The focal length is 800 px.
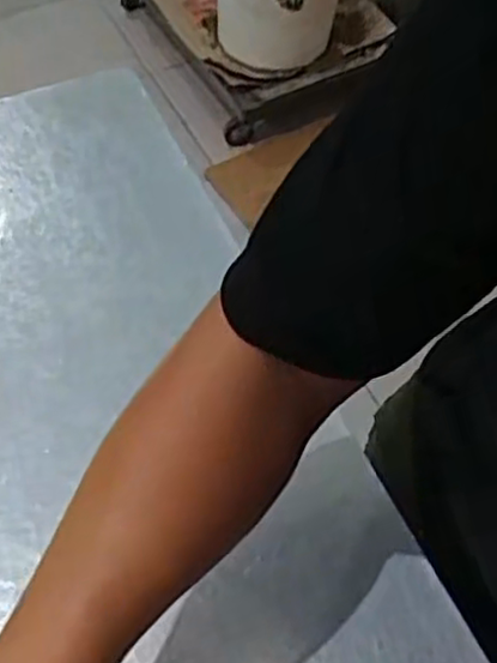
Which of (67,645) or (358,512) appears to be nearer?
(67,645)

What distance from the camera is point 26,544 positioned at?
19.96 inches

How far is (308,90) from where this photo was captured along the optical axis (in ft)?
5.817

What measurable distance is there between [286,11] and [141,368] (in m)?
1.291

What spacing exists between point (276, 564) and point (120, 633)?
20.0 cm

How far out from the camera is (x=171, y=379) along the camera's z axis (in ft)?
1.181

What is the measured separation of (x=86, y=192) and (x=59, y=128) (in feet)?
0.278

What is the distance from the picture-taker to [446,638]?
0.497m

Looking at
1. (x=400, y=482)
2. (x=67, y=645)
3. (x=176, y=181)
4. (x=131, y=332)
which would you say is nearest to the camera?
(x=67, y=645)

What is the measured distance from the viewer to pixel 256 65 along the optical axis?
5.810 feet

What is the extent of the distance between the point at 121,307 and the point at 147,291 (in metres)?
0.027

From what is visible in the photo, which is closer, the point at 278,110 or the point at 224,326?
the point at 224,326

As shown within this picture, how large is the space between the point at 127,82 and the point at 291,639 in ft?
1.709

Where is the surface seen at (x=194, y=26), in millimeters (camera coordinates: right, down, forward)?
(-129, -709, 1906)

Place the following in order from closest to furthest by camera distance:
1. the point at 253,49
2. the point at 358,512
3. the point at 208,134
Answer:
the point at 358,512 → the point at 253,49 → the point at 208,134

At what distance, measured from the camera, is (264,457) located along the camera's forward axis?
0.366m

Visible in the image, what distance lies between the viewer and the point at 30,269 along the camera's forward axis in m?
0.633

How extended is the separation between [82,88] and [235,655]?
521 millimetres

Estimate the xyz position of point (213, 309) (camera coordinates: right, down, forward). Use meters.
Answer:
(-0.016, -0.010, 0.370)

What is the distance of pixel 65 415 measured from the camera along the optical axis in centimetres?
55.8

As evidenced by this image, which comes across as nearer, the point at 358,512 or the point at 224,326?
the point at 224,326

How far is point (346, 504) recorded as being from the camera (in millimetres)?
540

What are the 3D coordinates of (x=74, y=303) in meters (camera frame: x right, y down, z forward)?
(-0.133, -0.021, 0.608)
